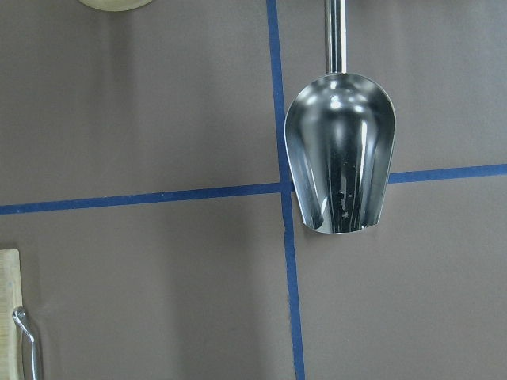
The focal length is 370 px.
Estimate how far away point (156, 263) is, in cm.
37.6
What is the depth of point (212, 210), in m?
0.372
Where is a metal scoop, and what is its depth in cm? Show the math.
Location: (338, 150)
Opposite edges: (286, 116), (394, 116)
Size in the image = 394 - 286 = 108 px
Real size: about 9.3 cm
Depth = focal length * real size / size in the image = 370 * 9.3 / 108 = 31.9 cm
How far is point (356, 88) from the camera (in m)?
0.313
